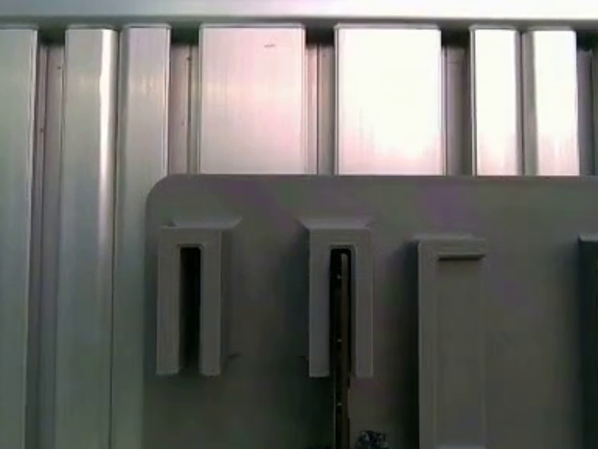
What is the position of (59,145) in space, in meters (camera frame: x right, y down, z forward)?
(-0.069, -0.023, 0.173)

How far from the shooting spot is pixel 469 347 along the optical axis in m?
0.16

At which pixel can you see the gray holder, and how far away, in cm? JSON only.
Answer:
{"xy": [514, 207], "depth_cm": 17.0}

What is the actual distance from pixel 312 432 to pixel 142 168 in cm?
8.7

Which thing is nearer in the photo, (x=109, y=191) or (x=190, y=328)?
(x=190, y=328)

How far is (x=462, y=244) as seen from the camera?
0.529ft

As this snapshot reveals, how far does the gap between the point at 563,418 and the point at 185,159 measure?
0.415 feet

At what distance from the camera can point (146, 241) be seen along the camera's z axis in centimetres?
17.0

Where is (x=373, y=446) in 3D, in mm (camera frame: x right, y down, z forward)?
(19, 57, 161)

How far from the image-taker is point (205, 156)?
173 millimetres

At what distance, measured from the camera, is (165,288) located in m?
0.15

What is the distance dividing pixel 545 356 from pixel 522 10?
98 mm

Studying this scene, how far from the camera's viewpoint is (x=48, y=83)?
0.569ft

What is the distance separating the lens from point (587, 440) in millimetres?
170

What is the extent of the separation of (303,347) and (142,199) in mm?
61

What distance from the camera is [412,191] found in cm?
16.9
